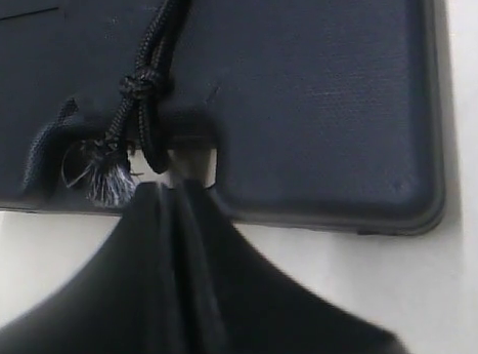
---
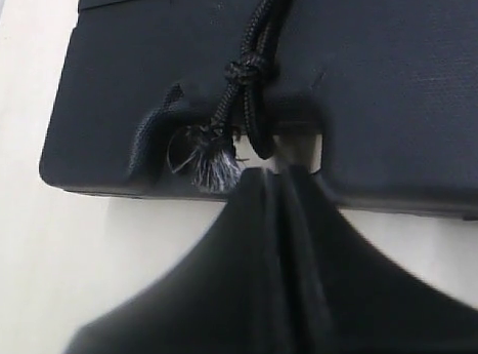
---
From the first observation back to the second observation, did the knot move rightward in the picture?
Yes.
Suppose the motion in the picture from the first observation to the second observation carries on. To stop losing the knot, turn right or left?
Right.
